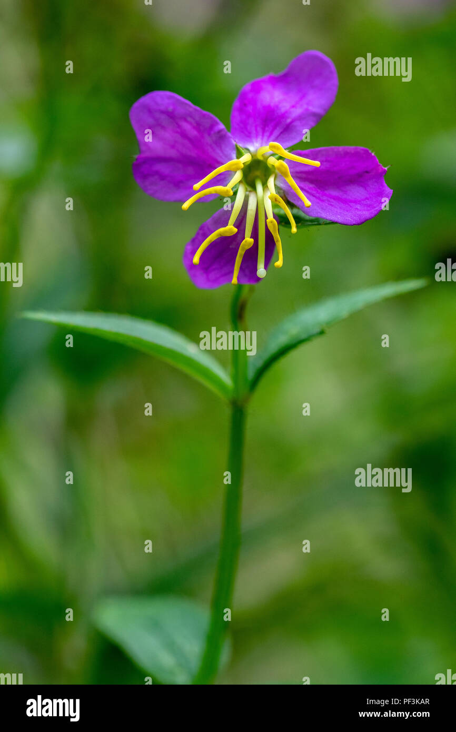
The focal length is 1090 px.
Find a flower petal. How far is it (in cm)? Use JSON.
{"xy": [340, 184], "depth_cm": 15.8}
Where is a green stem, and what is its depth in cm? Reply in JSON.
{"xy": [228, 505], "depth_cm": 16.4}
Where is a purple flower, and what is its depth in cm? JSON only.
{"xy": [253, 167], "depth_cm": 16.3}
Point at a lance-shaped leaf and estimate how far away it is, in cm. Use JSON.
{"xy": [148, 343], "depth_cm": 15.9}
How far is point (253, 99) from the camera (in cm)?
15.8
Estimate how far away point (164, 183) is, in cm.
16.1
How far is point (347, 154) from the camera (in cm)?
15.7
